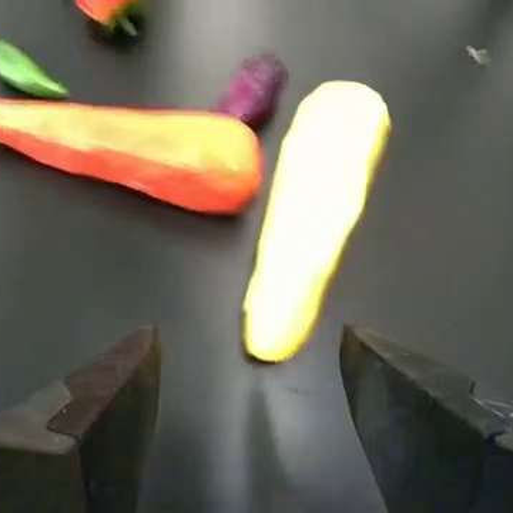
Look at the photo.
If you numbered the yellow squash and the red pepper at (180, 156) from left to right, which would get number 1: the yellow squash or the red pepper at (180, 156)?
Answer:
The red pepper.
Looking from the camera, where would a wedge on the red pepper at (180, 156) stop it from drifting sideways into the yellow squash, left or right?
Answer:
Right.
